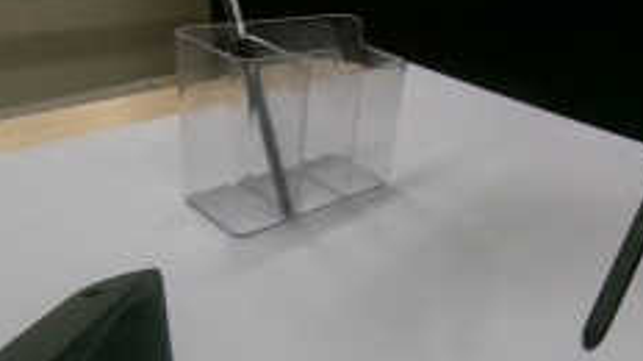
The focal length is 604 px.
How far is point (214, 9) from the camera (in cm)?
135.0
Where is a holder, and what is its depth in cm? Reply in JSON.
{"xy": [317, 114], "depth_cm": 33.2}
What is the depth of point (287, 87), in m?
0.31
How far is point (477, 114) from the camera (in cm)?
56.1
